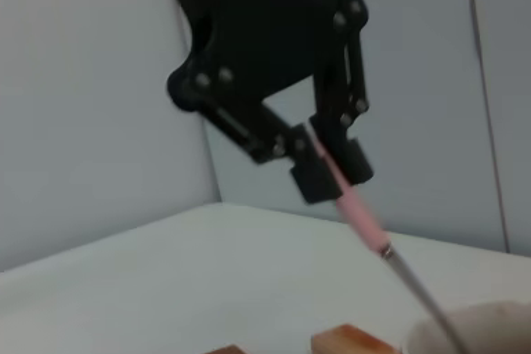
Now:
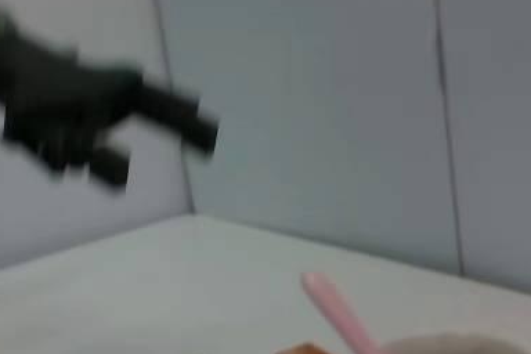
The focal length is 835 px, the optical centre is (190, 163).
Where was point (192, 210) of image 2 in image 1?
[219, 199]
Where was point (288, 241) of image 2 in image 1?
[319, 224]
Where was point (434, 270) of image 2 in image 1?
[477, 247]
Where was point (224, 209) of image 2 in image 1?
[252, 195]
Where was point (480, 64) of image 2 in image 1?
[520, 23]
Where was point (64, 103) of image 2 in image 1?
moved
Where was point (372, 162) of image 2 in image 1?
[406, 136]
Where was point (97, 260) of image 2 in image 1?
[122, 251]
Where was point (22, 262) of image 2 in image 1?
[46, 256]
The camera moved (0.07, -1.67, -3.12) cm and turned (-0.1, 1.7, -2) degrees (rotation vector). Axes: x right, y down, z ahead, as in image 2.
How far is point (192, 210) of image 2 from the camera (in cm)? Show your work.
Same point in image 1: (219, 199)
Lens distortion: small
Corrected for the turn = (219, 199) rotated by (0.1, -1.7, 2) degrees = (193, 198)
Disparity in y = 198 − 210 = -12 px
Pixels from centre = 198 − 163 = 35 px
Depth = (focal length × move down − pixels from centre × move ahead) / disparity = (835 × (-1.67) − 35 × (-3.12)) / (-12) = (-1394.45 − (-109.2)) / (-12) = -1285.25 / (-12) = 107.1 cm
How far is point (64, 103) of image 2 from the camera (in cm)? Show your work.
Same point in image 1: it moved, so can't triangulate
Estimated depth ≈ 46.4 cm
